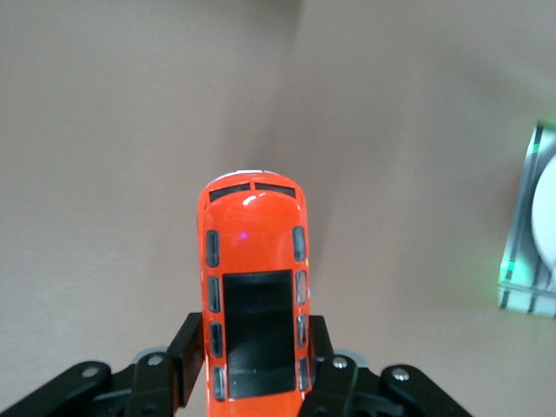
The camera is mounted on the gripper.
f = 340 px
Which is further into the scene, point <401, 50> or point <221, 240>? point <401, 50>
Which one's further back, point <303, 260> or point <342, 261>? point <342, 261>
Give the depth of point <403, 200> relative to the camera. I need it in mm. Just the number. 339
